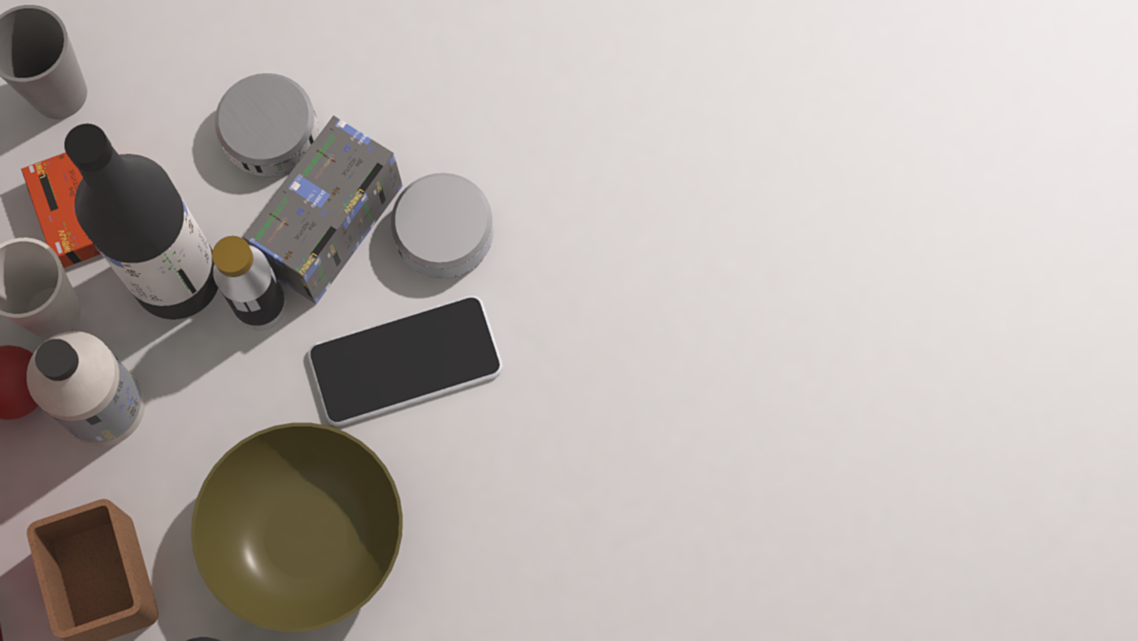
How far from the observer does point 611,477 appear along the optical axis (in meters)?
1.570

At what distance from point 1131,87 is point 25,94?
94.7cm

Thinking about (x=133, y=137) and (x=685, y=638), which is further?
(x=133, y=137)

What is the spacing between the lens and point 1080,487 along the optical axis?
1563 millimetres

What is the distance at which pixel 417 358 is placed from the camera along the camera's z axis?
1.594 metres

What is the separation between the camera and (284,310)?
161.1 centimetres

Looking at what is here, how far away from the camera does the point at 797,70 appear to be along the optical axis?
167.3 centimetres

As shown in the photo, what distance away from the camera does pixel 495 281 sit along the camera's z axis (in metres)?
1.621

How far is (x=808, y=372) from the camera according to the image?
159.4cm

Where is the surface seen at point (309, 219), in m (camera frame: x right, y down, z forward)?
(-0.211, -0.082, 1.556)

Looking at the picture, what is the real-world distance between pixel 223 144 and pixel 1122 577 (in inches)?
32.49

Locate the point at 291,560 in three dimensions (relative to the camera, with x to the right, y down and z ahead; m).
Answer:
(-0.225, 0.194, 1.551)

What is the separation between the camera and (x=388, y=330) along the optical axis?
5.253ft

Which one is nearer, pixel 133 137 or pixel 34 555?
pixel 34 555

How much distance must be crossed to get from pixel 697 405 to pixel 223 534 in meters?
0.401

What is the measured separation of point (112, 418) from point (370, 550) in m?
0.231
